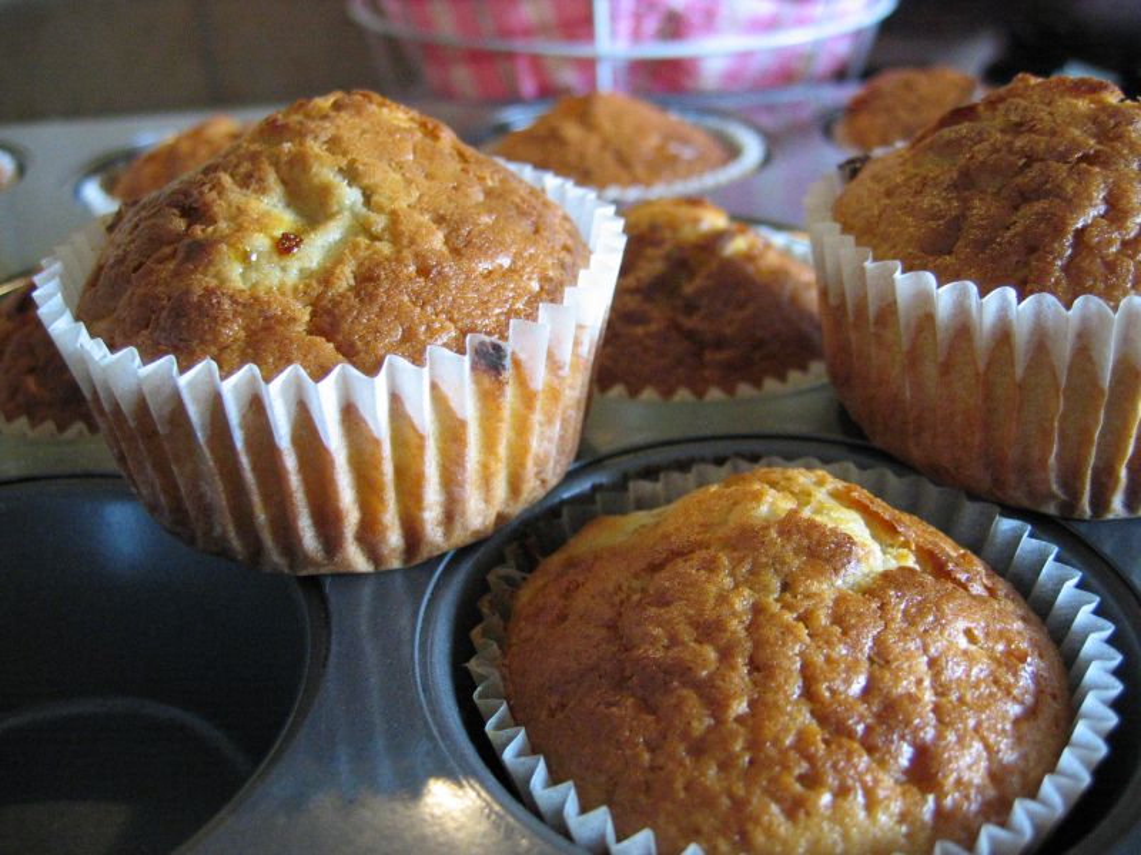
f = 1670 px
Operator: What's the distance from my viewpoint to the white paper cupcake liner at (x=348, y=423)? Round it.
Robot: The white paper cupcake liner at (x=348, y=423) sits about 0.20 meters away.
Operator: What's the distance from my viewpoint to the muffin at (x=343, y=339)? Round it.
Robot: The muffin at (x=343, y=339) sits about 0.20 meters away.
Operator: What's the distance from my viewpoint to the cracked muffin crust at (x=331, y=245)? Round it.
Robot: The cracked muffin crust at (x=331, y=245) sits about 0.21 meters away.
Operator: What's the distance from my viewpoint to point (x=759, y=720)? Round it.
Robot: Point (x=759, y=720) sits about 0.19 meters away.
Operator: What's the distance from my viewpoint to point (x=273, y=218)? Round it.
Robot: Point (x=273, y=218) sits about 0.21 meters away.
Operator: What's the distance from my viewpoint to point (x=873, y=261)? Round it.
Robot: Point (x=873, y=261) sits about 0.23 meters away.
